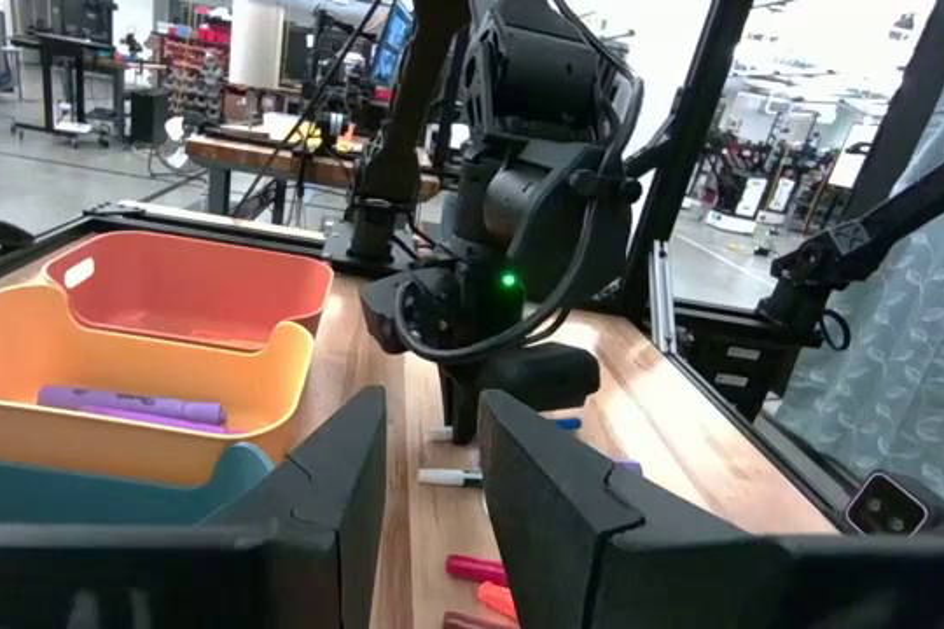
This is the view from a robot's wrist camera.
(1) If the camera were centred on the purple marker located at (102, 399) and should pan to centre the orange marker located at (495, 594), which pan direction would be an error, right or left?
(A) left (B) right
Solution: A
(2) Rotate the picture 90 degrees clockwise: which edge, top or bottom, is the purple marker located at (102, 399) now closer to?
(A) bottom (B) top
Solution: B
